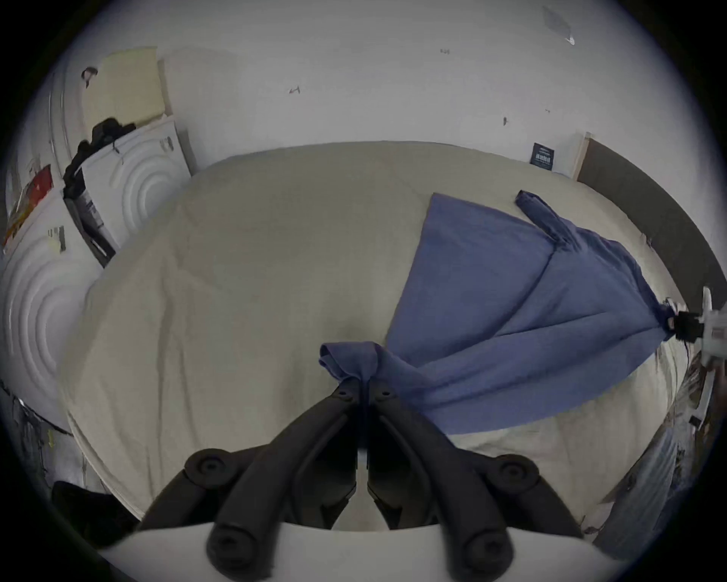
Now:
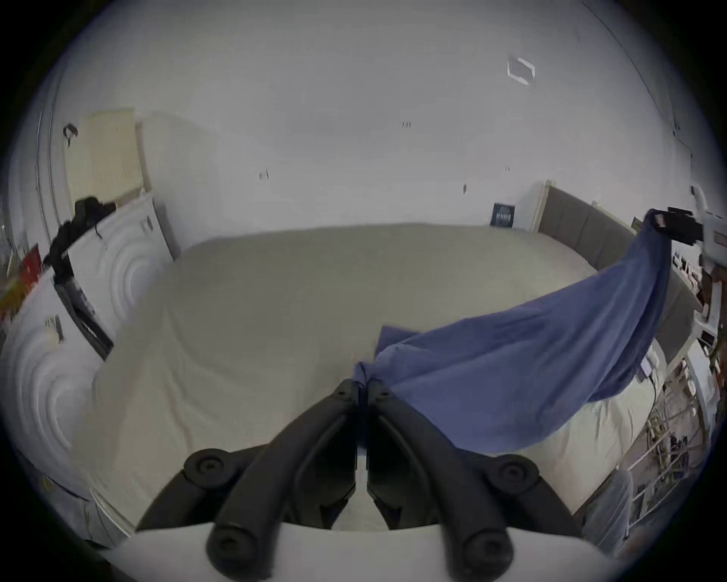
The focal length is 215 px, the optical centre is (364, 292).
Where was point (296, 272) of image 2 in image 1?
[328, 164]
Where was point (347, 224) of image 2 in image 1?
[381, 142]
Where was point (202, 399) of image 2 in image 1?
[198, 269]
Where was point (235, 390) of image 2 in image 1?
[242, 252]
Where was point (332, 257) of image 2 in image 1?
[368, 156]
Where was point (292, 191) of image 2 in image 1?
[323, 106]
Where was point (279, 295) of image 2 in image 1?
[308, 177]
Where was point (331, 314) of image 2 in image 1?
[371, 187]
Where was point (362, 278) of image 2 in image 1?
[403, 168]
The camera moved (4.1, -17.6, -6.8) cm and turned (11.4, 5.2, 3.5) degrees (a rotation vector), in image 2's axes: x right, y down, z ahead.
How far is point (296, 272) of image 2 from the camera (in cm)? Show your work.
Match in image 1: (328, 164)
Lens distortion: too large to triangulate
Depth ≈ 64.1 cm
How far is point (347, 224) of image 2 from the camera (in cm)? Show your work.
Match in image 1: (381, 142)
Lens distortion: too large to triangulate
Depth ≈ 101.2 cm
